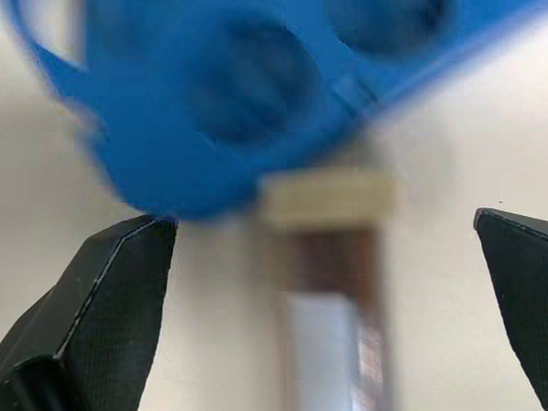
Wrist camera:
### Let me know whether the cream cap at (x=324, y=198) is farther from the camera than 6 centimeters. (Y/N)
Y

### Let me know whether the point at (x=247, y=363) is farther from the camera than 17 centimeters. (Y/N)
N

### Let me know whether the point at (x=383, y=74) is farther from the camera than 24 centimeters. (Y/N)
N

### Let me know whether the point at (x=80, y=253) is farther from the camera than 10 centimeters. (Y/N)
N

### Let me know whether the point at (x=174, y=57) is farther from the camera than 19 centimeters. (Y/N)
N

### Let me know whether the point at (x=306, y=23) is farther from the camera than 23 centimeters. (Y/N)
N

